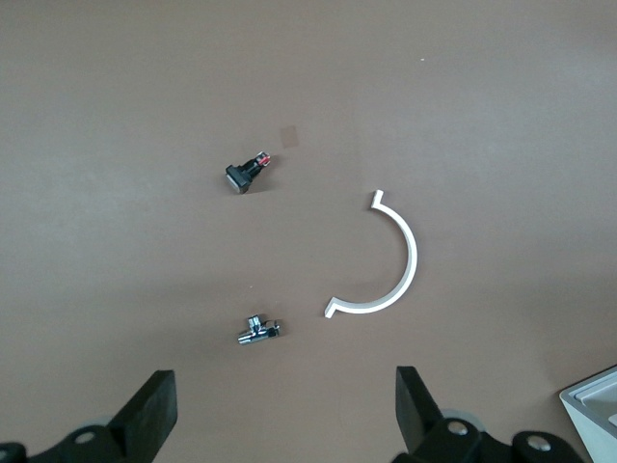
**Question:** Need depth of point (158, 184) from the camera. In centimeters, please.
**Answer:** 53.7

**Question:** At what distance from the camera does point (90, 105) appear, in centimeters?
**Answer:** 53.1

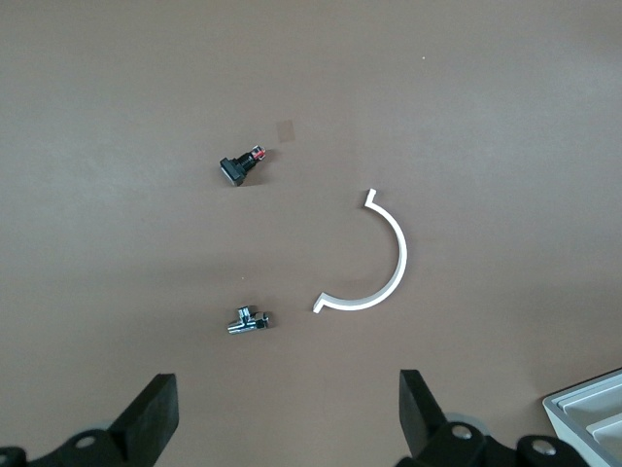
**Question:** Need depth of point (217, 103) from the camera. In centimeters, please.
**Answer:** 53.3

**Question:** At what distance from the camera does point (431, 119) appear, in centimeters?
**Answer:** 51.9

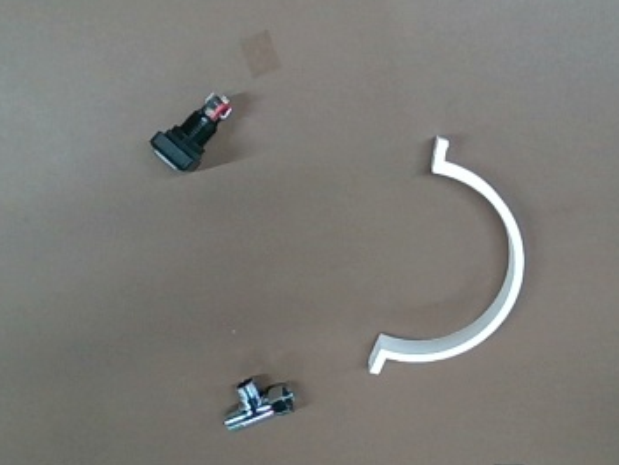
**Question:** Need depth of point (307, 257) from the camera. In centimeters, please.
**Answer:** 53.9

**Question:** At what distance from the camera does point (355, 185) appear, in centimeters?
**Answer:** 52.2

